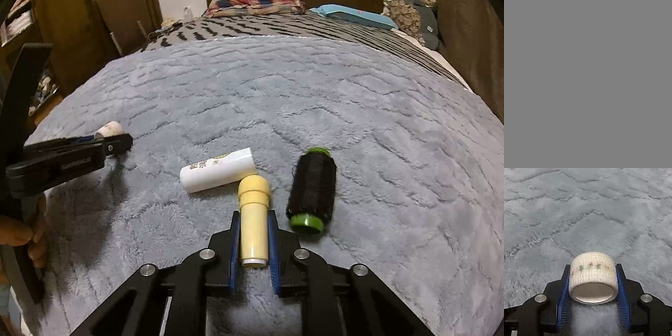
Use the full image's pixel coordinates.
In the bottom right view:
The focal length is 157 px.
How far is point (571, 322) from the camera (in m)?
0.10
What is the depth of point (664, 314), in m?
0.06
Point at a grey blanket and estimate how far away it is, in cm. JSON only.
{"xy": [568, 188], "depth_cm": 19.4}
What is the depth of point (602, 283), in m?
0.09
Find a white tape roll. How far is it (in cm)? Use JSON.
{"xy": [592, 277], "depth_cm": 9.0}
